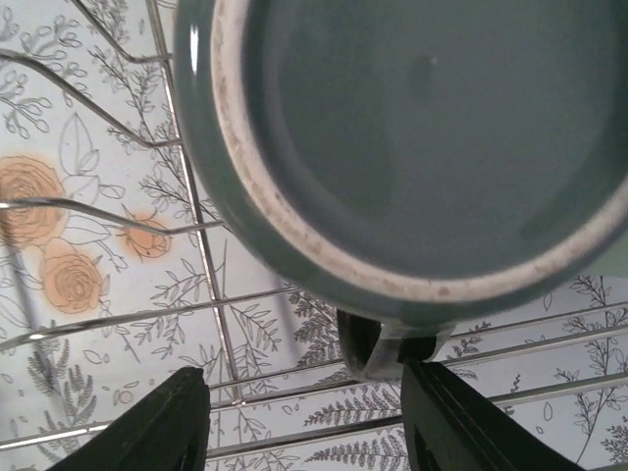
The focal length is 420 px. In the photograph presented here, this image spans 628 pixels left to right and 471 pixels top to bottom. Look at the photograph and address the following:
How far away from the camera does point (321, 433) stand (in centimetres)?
18.9

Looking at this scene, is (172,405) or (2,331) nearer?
(172,405)

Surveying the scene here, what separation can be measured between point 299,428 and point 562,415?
0.119 m

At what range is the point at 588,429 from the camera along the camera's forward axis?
191mm

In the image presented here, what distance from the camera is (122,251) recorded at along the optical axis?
18.0cm

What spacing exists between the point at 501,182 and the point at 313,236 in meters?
0.036

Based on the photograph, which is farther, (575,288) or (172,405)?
(575,288)

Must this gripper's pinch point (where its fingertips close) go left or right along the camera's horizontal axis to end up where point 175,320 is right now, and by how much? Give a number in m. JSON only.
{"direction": "left", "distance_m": 0.061}

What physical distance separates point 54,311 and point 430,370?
0.552 ft

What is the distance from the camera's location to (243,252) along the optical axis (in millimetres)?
181

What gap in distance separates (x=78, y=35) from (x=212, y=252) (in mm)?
106

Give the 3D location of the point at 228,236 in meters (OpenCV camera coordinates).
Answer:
(-0.037, 0.001, 0.181)

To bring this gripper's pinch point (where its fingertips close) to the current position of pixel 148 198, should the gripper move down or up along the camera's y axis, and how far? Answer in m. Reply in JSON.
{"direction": "up", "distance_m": 0.051}

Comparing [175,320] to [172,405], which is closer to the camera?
[172,405]

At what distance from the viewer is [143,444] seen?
0.207ft

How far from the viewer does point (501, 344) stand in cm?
18.7

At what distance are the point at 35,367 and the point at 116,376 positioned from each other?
37 mm

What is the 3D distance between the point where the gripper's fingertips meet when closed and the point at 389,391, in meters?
0.105

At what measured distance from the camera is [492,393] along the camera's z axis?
189 mm

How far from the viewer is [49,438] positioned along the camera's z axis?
0.187 m

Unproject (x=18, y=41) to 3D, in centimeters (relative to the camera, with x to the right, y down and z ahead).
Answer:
(-12.3, -8.1, 17.1)

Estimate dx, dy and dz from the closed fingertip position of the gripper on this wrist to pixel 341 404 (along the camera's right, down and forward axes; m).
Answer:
(0.013, 0.041, 0.093)

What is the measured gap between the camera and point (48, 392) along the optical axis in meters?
0.186

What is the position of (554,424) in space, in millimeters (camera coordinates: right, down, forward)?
(109, 86, 191)
